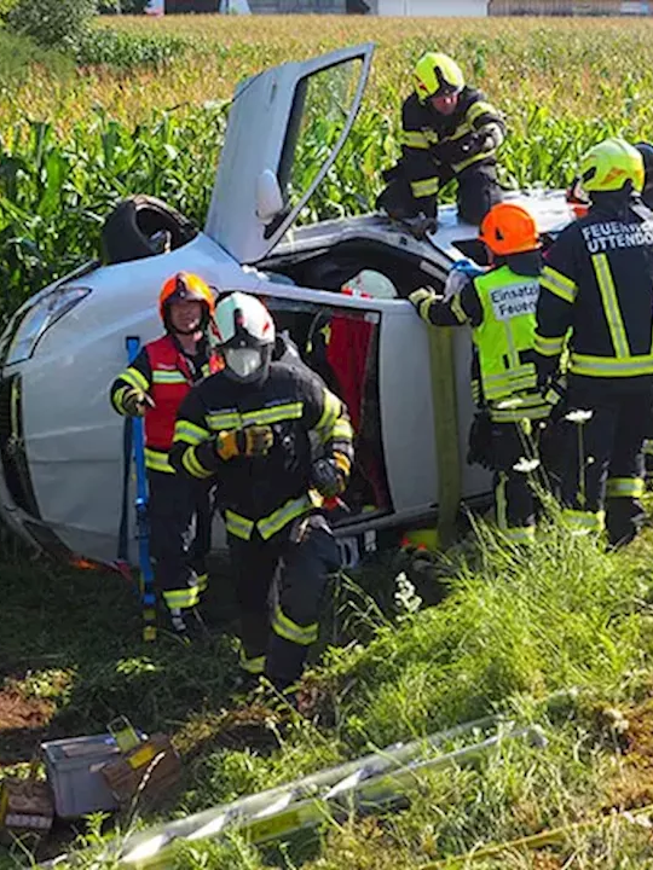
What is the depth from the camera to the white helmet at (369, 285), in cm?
614.1
